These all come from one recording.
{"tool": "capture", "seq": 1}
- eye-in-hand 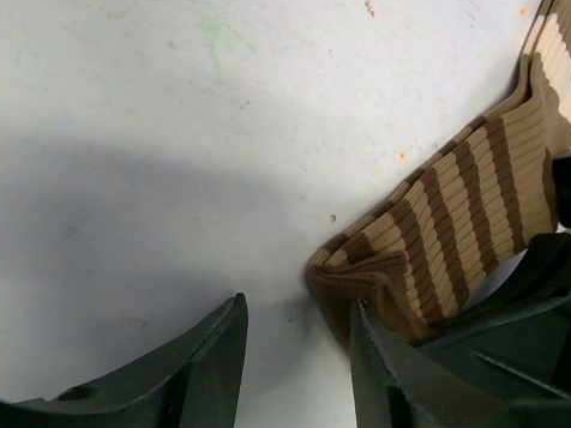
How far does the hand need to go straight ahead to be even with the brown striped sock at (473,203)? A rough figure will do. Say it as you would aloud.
Seven centimetres
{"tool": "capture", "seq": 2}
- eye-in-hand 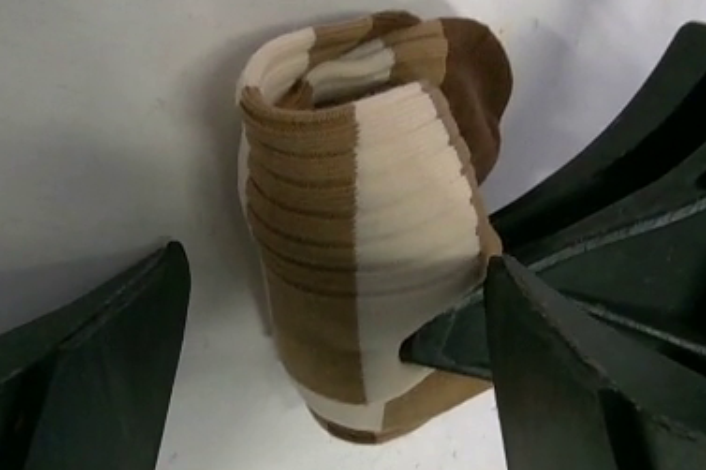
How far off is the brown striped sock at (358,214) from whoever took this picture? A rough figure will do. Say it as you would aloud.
Fourteen centimetres
